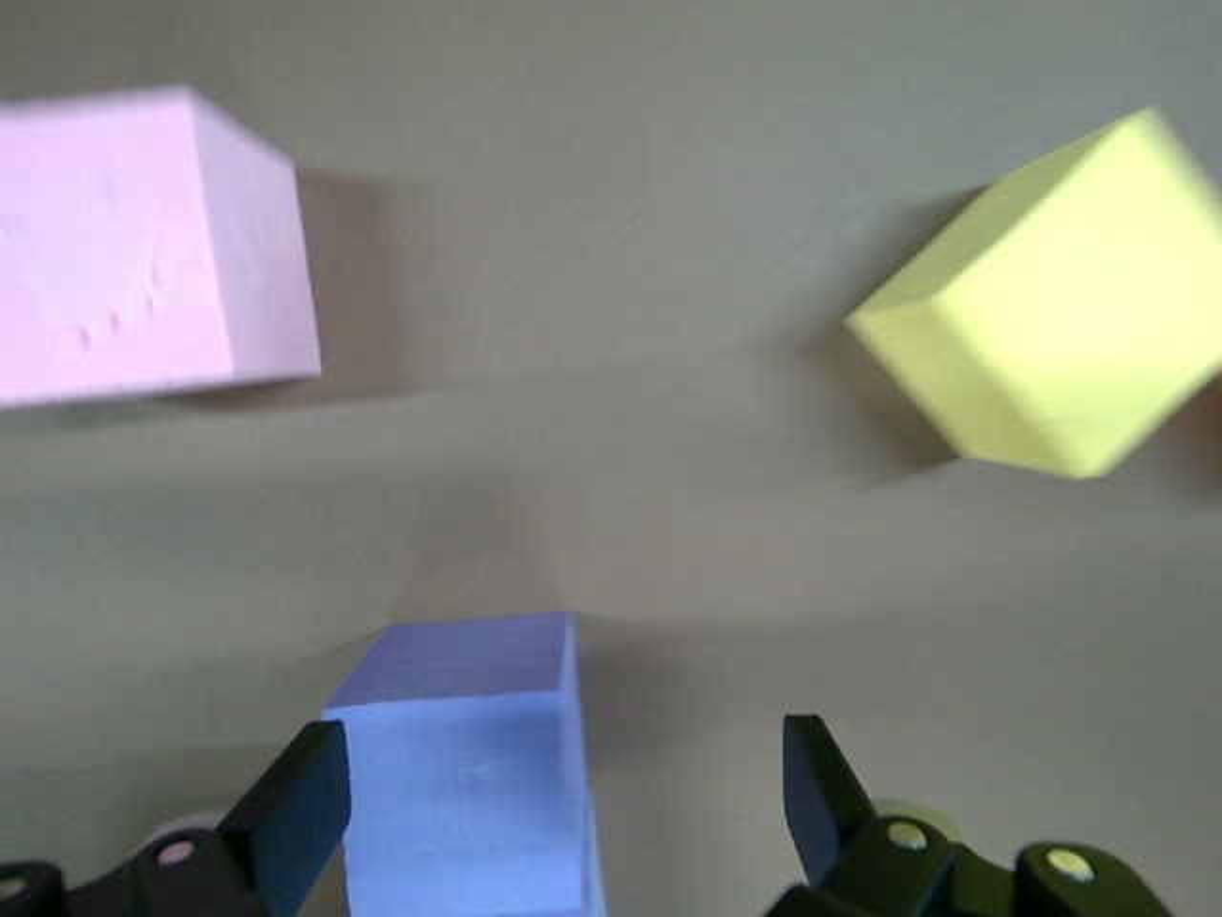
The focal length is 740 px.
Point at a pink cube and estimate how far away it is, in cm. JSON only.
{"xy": [144, 249], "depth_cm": 16.4}
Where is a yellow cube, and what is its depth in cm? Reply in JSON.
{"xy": [1051, 298], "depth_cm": 17.3}
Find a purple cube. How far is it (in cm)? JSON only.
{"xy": [468, 776], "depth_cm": 17.2}
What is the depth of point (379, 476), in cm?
23.1
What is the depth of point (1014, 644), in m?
0.24
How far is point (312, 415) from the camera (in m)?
0.23
